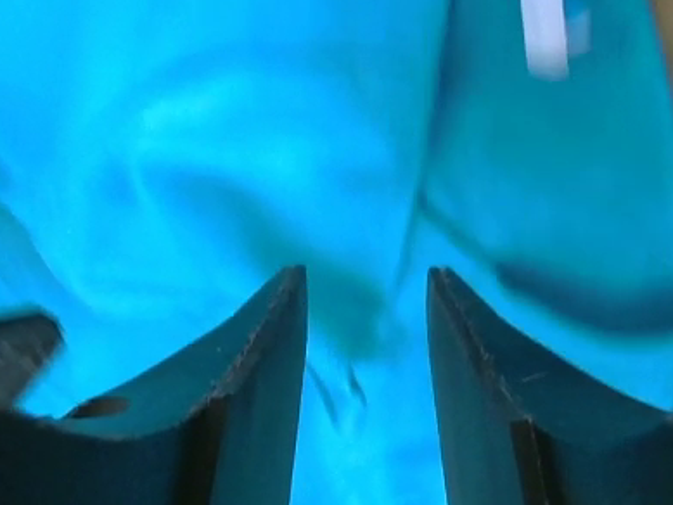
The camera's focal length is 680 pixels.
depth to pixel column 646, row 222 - 17.2 cm
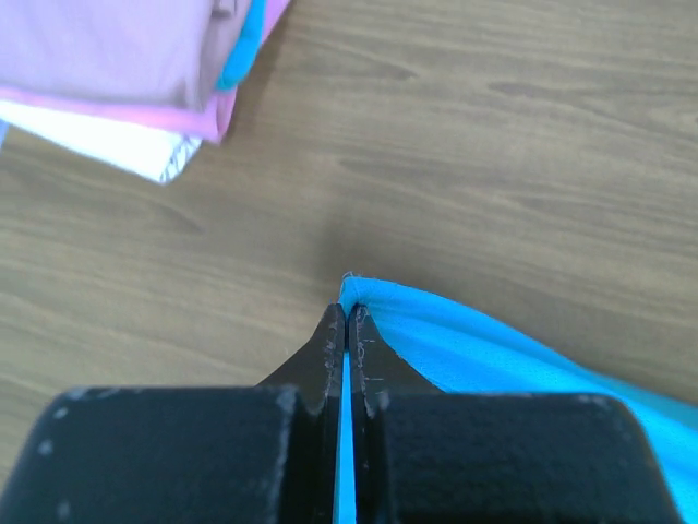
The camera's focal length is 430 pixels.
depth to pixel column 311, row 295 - 27.9 cm
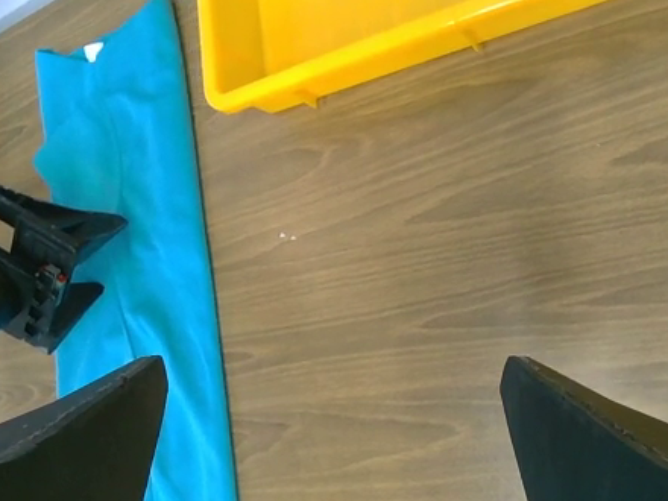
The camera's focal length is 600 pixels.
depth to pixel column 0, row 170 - 67.2 cm
